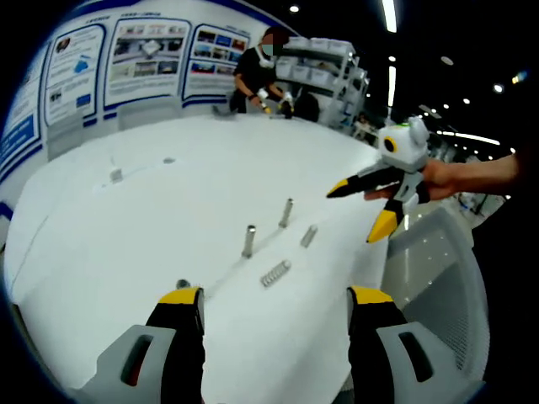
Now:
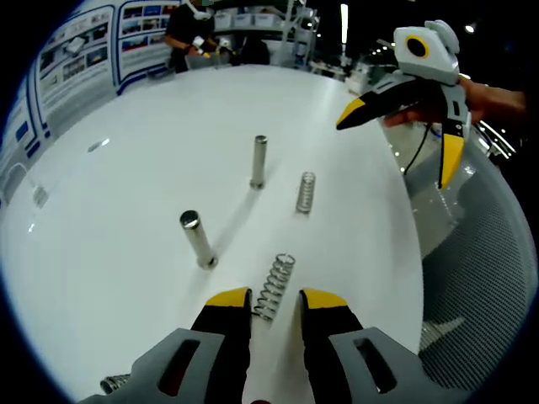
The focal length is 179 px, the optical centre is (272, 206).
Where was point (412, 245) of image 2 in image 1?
[373, 283]
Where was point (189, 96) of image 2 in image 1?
[247, 145]
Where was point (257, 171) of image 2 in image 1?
[284, 218]
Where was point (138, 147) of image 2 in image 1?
[209, 177]
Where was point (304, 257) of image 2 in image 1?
[297, 267]
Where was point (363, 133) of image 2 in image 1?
[370, 204]
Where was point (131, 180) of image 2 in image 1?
[205, 198]
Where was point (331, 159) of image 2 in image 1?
[334, 220]
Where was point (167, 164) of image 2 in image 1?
[230, 197]
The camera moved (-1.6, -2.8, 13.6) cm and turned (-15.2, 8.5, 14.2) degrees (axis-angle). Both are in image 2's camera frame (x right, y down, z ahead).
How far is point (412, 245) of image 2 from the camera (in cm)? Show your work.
In image 1: (373, 283)
Lens distortion: too large to triangulate
Estimated depth ≈ 16.6 cm
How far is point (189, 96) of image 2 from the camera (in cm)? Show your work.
In image 1: (247, 145)
Lens distortion: too large to triangulate
Estimated depth ≈ 41.2 cm
